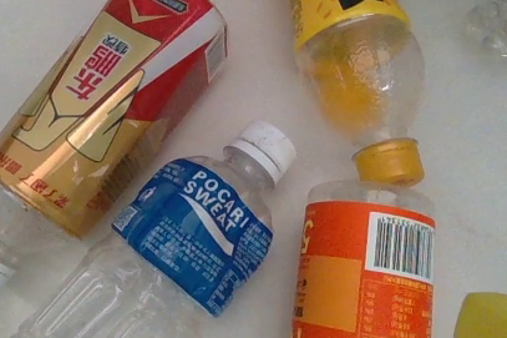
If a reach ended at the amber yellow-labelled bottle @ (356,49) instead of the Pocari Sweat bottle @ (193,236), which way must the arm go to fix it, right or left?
left
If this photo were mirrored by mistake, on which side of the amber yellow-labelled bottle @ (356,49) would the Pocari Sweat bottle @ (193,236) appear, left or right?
right
